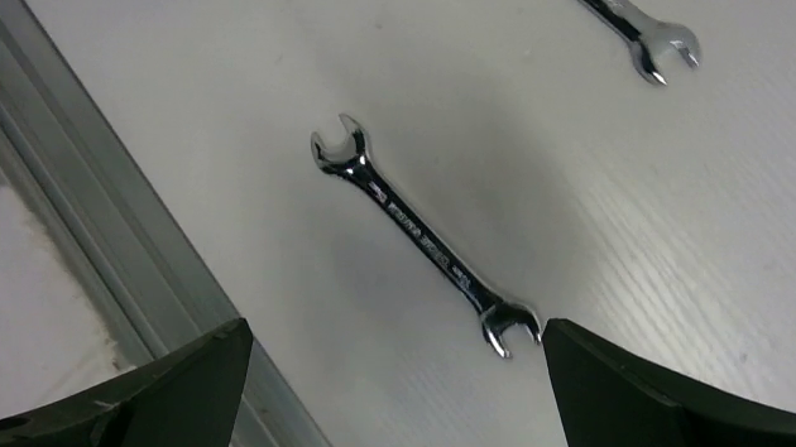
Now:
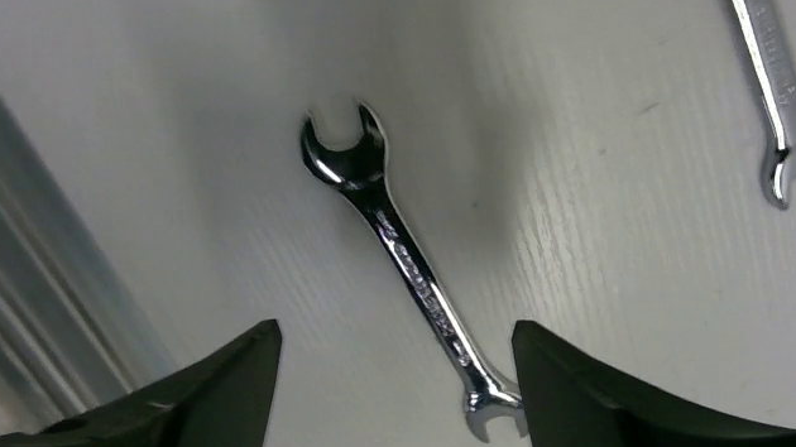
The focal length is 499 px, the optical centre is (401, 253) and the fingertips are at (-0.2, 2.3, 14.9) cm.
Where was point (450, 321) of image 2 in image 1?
[446, 253]
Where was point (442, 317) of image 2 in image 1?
[439, 252]
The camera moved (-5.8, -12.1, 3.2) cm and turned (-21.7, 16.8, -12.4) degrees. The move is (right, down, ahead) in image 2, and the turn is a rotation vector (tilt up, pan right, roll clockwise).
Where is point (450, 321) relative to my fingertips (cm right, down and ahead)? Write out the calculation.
Same point in image 1: (446, 253)
Lens distortion: small
With the camera's turn undone = (446, 253) rotated by (21.7, -16.8, 12.4) degrees = (316, 47)
Disparity in y = 47 - 321 = -274 px
Pixels from centre = 47 - 253 = -206 px
Depth = (focal length × move down - pixels from centre × move ahead) / disparity = (499 × (-12.1) - (-206) × 3.2) / (-274) = (-6037.9 - (-659.2)) / (-274) = -5378.7 / (-274) = 19.6 cm
Right of the camera = (x - centre x) × depth / focal length = (450 - 401) × 19.6 / 499 = 1.9 cm
Down from the camera = (y - centre y) × depth / focal length = (321 - 253) × 19.6 / 499 = 2.7 cm
From the fingertips = (right, down, depth) - fingertips = (1.9, 2.7, 19.6) - (-0.2, 2.3, 14.9) = (2.1, 0.4, 4.7) cm
Between the fingers? no
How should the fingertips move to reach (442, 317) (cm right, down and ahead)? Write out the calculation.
Same point in image 1: (439, 252)
Lens distortion: small
With the camera's turn undone = (439, 252) rotated by (21.7, -16.8, 12.4) degrees = (309, 43)
Disparity in y = 43 - 317 = -274 px
Pixels from centre = 43 - 253 = -210 px
Depth = (focal length × move down - pixels from centre × move ahead) / disparity = (499 × (-12.1) - (-210) × 3.2) / (-274) = (-6037.9 - (-672)) / (-274) = -5365.9 / (-274) = 19.6 cm
Right of the camera = (x - centre x) × depth / focal length = (442 - 401) × 19.6 / 499 = 1.6 cm
Down from the camera = (y - centre y) × depth / focal length = (317 - 253) × 19.6 / 499 = 2.5 cm
From the fingertips = (right, down, depth) - fingertips = (1.6, 2.5, 19.6) - (-0.2, 2.3, 14.9) = (1.8, 0.2, 4.7) cm
Between the fingers? no
